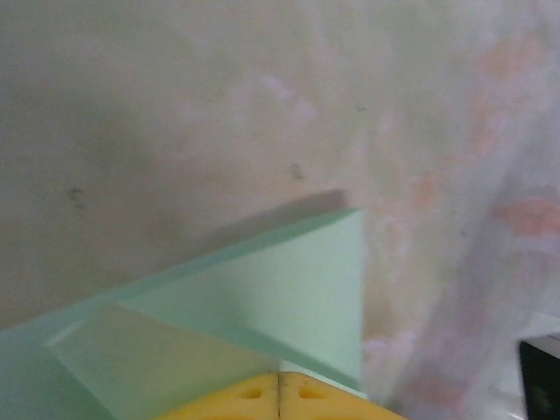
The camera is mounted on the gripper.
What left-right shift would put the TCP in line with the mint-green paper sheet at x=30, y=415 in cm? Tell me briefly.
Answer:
Best guess: 4.3 centimetres to the left.
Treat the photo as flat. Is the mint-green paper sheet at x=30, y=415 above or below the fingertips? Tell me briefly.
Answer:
In the photo, the mint-green paper sheet at x=30, y=415 is below the fingertips.
